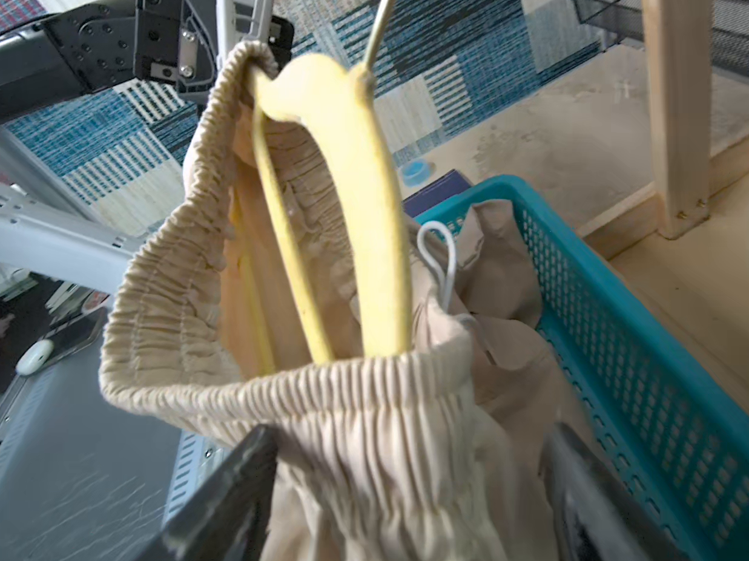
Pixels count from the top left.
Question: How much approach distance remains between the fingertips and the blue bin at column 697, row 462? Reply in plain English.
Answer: 0.095 meters along the approach axis.

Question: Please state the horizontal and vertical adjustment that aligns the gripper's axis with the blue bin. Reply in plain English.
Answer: About 0.168 meters right and 0.138 meters down.

